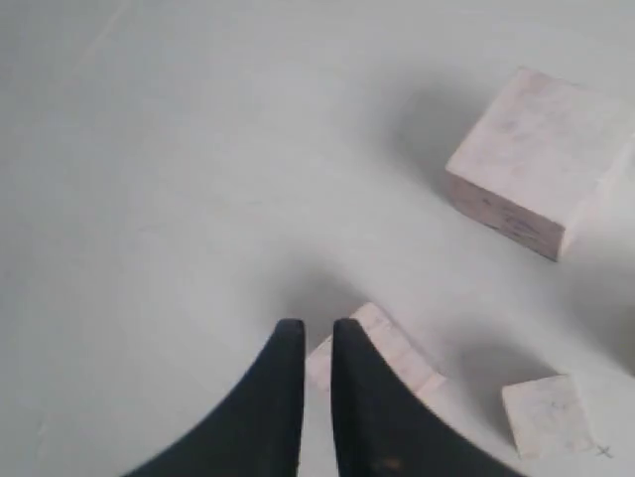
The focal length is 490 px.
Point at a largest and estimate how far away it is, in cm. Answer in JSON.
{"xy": [541, 174], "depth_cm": 28.3}
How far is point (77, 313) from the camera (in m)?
0.467
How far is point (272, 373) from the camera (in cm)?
9.0
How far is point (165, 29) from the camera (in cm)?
55.1
